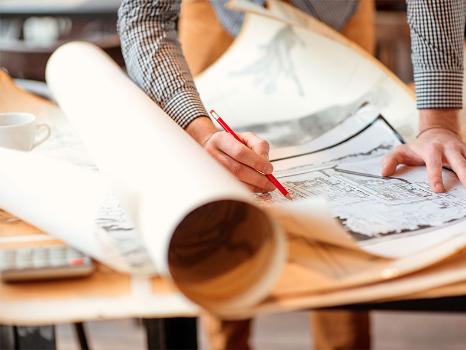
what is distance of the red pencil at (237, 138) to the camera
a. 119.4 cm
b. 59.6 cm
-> a
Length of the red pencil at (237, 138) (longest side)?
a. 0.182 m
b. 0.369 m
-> a
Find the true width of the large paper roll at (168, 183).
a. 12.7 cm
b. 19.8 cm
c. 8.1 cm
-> a
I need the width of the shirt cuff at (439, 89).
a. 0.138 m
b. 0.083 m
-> b
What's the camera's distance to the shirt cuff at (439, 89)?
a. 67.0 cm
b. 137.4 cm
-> b
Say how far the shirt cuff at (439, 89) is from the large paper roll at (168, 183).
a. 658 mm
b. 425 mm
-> a
